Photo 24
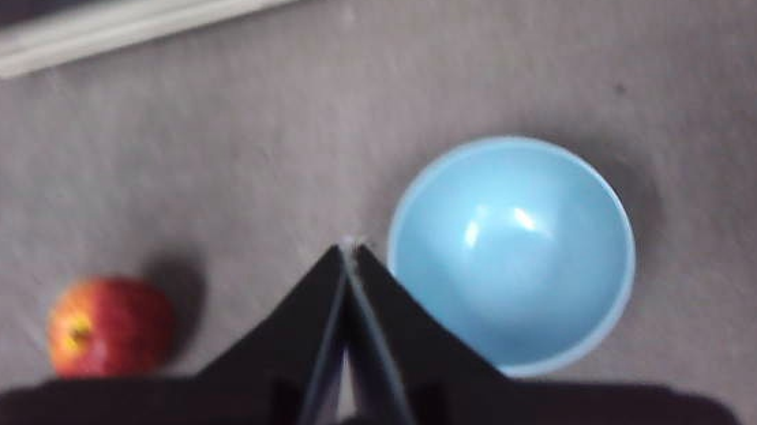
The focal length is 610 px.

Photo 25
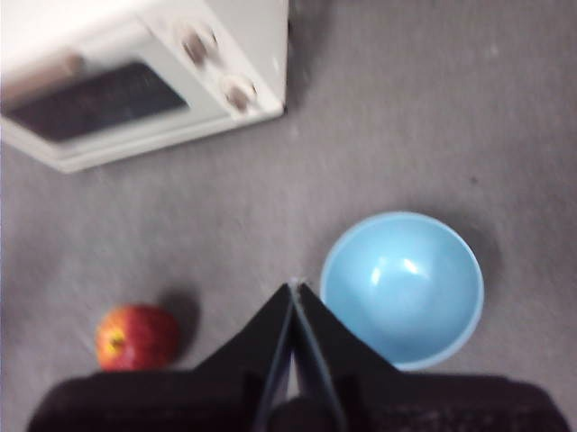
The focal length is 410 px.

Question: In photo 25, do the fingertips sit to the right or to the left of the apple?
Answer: right

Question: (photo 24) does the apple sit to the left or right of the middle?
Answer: left

